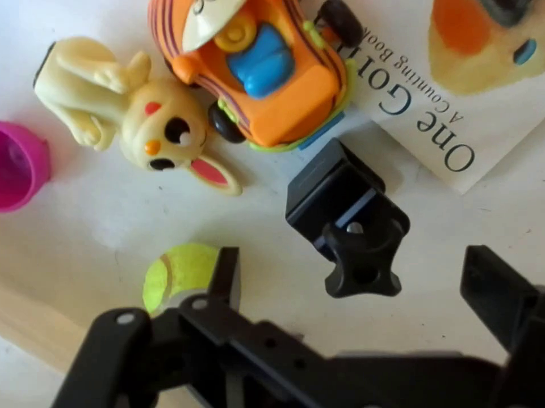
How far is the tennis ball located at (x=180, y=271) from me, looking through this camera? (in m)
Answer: ~0.255 metres
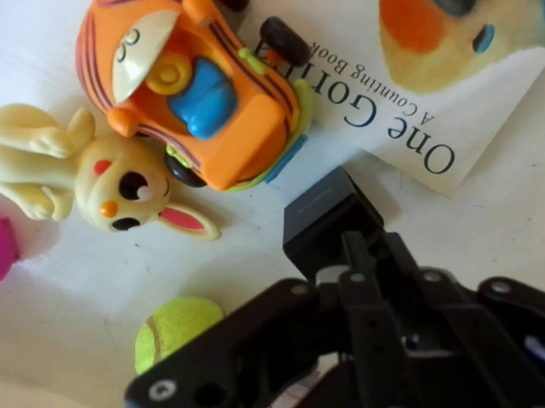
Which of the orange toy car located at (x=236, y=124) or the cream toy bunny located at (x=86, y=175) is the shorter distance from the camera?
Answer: the orange toy car
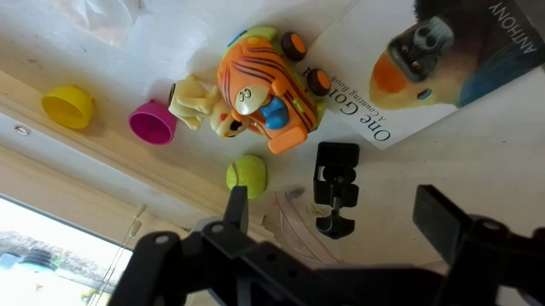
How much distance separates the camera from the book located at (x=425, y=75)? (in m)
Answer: ~0.303 metres
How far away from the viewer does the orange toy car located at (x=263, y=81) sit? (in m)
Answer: ~0.282 metres
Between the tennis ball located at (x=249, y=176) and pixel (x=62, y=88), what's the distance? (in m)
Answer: ~0.267 metres
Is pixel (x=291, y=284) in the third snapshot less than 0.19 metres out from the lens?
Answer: yes
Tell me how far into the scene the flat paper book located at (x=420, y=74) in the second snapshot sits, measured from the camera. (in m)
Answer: ~0.226 metres
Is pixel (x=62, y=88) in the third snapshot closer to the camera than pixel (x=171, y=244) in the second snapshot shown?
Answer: no
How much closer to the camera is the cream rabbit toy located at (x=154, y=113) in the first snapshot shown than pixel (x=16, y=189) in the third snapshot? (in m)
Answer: 0.189 metres
